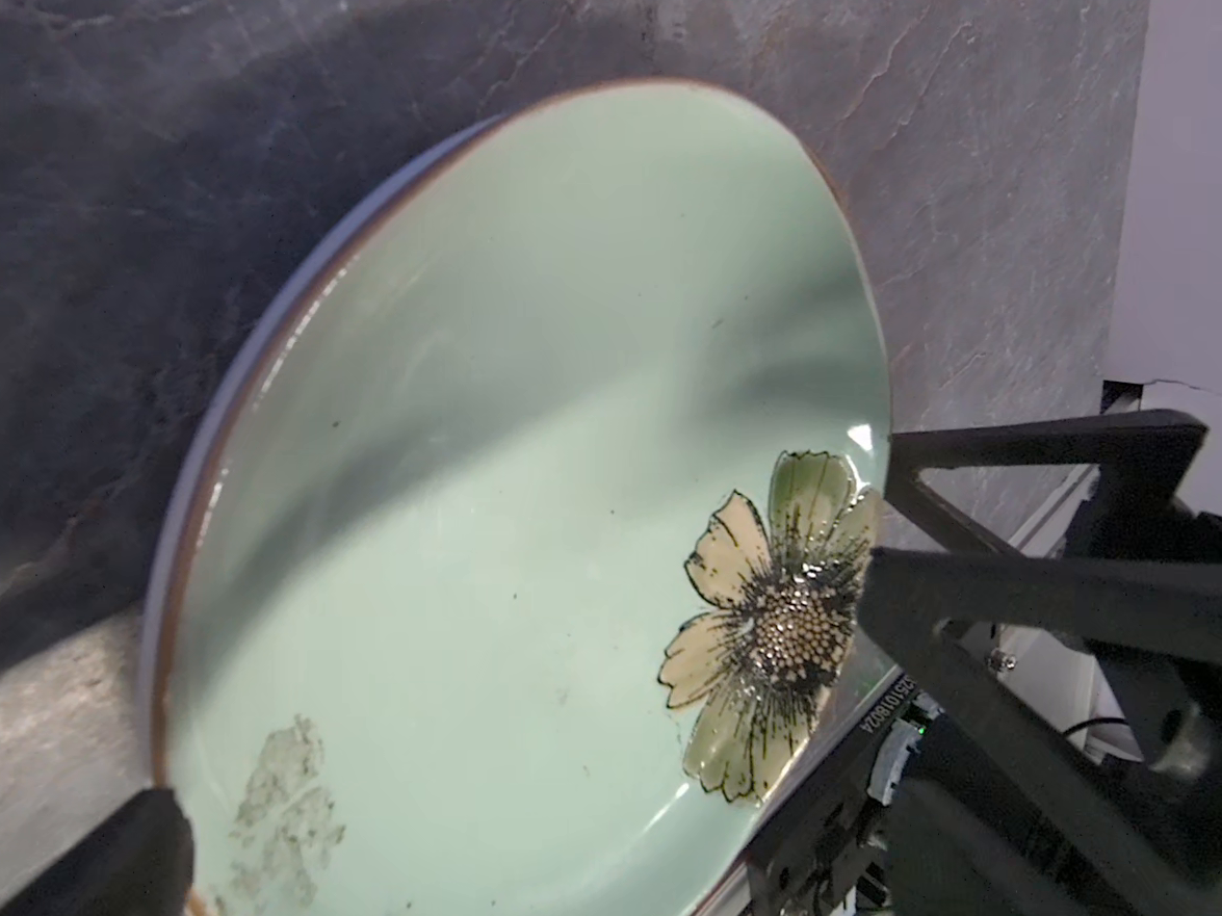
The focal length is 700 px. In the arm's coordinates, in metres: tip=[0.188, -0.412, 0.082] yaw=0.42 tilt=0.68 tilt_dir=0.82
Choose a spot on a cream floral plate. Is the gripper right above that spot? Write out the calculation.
Cream floral plate: pixel (498, 656)
Where the gripper would land: (363, 679)
Gap right in the picture ≈ 0.034 m
Gap up in the picture ≈ -0.010 m (as if seen from straight overhead; perspective puts the point's pixel above the landing spot)
Picture right, in the arm's axes = (cos(yaw), sin(yaw)) = (cos(0.42), sin(0.42)) = (0.913, 0.408)
Picture up, in the arm's axes = (-sin(yaw), cos(yaw)) = (-0.408, 0.913)
Move = gap right × picture right + gap up × picture up = 0.034 × (0.913, 0.408) + (-0.010) × (-0.408, 0.913) = (0.035, 0.005) m
Goal = tip + move = (0.188, -0.412) + (0.035, 0.005) = (0.223, -0.407) m
Length of the move = √(0.035² + 0.005²) = 0.035 m
Lined up (within 0.02 m)? 0.035 ≥ 0.02, so no
